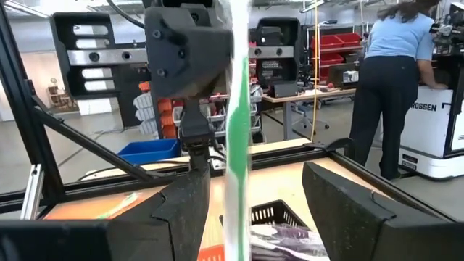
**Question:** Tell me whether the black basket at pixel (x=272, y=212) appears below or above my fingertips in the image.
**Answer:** below

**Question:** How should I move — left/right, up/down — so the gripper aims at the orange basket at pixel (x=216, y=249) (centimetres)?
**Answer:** left: 3.2 centimetres and down: 19.6 centimetres

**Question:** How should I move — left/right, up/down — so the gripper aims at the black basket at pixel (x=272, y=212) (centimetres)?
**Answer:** right: 5.6 centimetres and down: 21.0 centimetres

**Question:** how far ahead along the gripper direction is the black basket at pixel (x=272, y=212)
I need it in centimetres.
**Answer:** 22.5 centimetres

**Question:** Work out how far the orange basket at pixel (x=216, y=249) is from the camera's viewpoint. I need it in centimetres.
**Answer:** 30.5 centimetres

